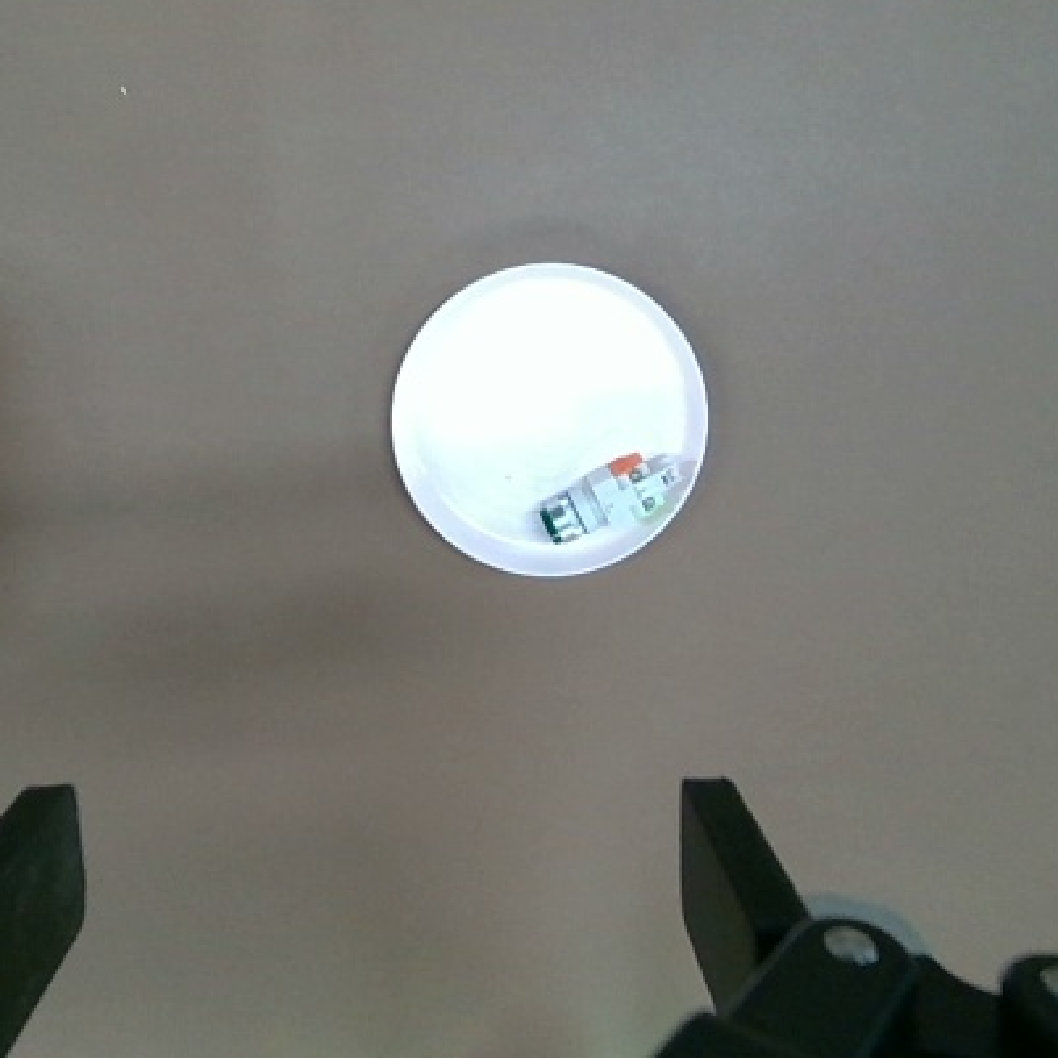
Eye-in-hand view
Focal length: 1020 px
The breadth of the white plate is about 7.3 inches.
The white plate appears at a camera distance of 23.8 inches.
